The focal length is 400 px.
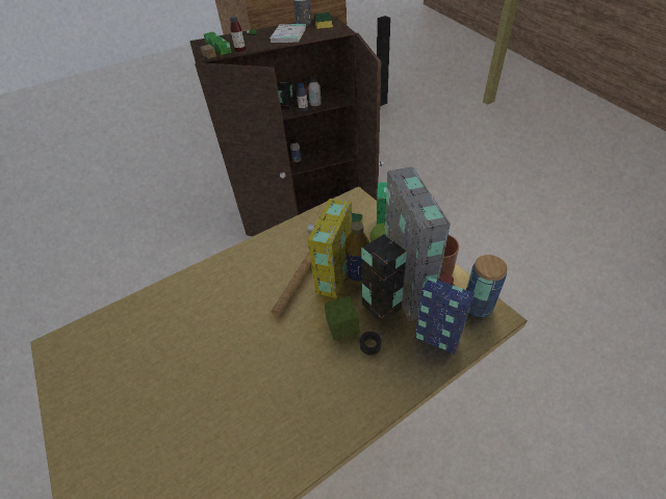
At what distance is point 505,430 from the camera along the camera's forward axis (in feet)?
4.754

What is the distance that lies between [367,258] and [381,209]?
0.285m

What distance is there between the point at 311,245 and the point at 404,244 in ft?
0.674

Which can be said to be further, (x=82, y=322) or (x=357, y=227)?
(x=82, y=322)

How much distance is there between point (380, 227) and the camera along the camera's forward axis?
1083 millimetres

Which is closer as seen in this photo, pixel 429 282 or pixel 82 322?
pixel 429 282

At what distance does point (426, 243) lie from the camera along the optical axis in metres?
0.769

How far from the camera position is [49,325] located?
1.907 m

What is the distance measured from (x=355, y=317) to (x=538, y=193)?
1.932 metres

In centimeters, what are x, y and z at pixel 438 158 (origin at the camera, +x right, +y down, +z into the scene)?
(70.8, -61.1, 267.6)

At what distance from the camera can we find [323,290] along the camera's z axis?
100.8cm

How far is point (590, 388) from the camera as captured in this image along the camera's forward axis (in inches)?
60.55

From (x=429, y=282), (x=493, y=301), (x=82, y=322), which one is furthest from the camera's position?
(x=82, y=322)

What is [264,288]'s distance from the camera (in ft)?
3.450

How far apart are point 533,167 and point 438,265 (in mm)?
2087

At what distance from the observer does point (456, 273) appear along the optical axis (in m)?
1.046

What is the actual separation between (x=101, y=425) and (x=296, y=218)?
718 millimetres

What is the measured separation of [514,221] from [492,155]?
26.10 inches

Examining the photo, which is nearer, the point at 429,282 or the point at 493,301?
the point at 429,282

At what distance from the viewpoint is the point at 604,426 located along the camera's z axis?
1438 millimetres

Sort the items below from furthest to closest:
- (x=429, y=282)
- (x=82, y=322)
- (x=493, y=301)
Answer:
1. (x=82, y=322)
2. (x=493, y=301)
3. (x=429, y=282)

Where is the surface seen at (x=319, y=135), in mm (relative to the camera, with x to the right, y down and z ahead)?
(-75, -660, 2313)

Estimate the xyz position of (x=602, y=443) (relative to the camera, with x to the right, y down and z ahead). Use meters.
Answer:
(0.944, 0.681, 1.400)
